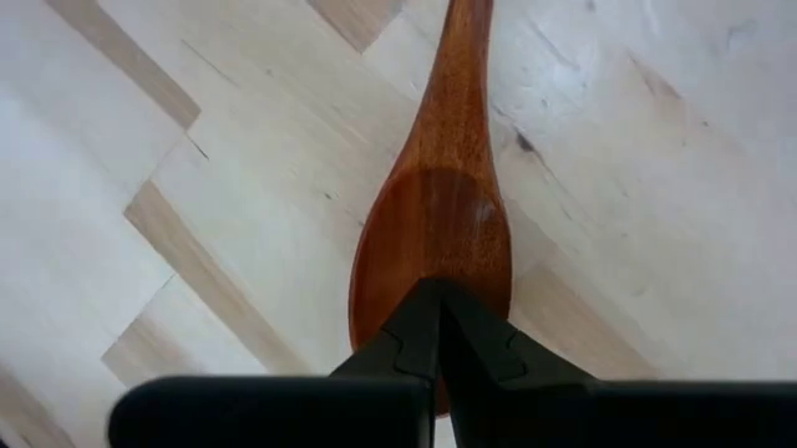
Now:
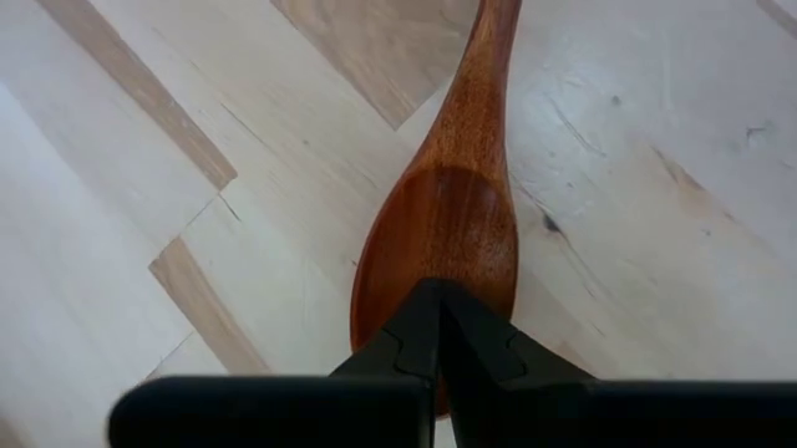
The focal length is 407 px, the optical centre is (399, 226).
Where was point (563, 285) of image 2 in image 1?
[538, 206]
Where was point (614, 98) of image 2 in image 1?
[588, 4]
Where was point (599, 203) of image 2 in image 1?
[574, 119]
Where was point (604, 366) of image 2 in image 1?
[580, 283]
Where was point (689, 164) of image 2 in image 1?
[667, 72]
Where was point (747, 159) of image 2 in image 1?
[728, 62]
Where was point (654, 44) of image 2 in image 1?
out of view
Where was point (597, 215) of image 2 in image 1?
[571, 132]
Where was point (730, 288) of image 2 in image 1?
[705, 198]
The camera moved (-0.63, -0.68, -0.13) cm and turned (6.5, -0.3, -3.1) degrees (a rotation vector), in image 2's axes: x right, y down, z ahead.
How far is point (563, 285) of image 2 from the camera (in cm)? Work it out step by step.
In image 1: (538, 206)
Lens distortion: small
Corrected for the turn = (538, 206) rotated by (-6.5, 0.3, 3.1) degrees = (540, 260)
Shift in y = 260 - 285 = -25 px
Pixels from centre = 260 - 226 = 34 px
Depth = (focal length × move down - pixels from centre × move ahead) / shift = (407 × (-0.68) - 34 × (-0.13)) / (-25) = (-276.76 - (-4.42)) / (-25) = -272.34 / (-25) = 10.9 cm
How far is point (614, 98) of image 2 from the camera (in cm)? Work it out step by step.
In image 1: (588, 4)
Lens distortion: small
Corrected for the turn = (588, 4) rotated by (-6.5, 0.3, 3.1) degrees = (591, 70)
Shift in y = 70 - 98 = -28 px
Pixels from centre = 70 - 226 = -156 px
Depth = (focal length × move down - pixels from centre × move ahead) / shift = (407 × (-0.68) - (-156) × (-0.13)) / (-28) = (-276.76 - 20.28) / (-28) = -297.04 / (-28) = 10.6 cm
